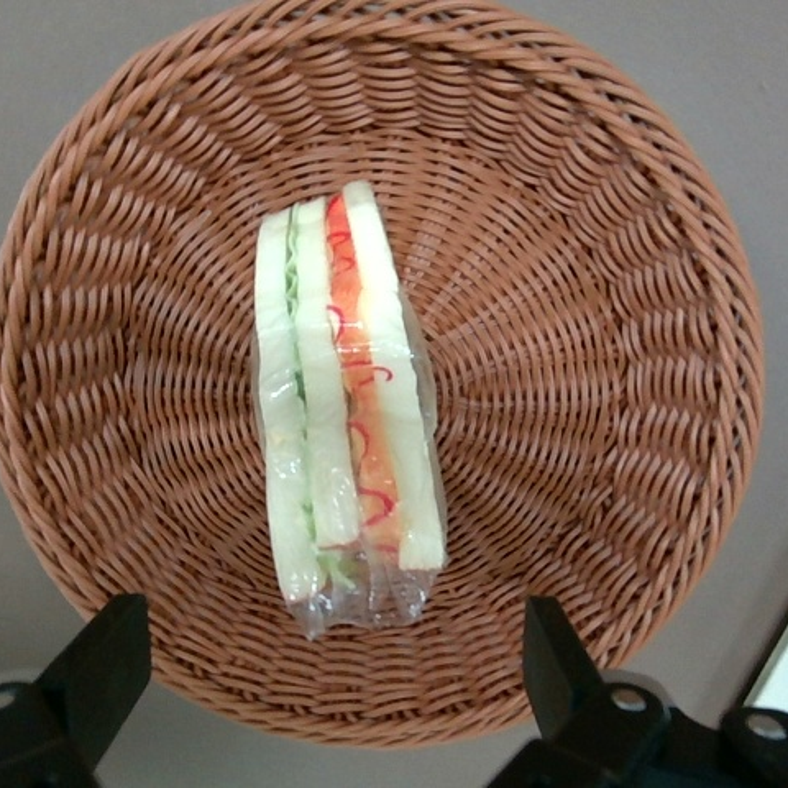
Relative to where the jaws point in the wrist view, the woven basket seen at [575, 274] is 0.09 m up.
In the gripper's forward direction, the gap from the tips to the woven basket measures 0.12 m.
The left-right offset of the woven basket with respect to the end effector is 0.09 m right.
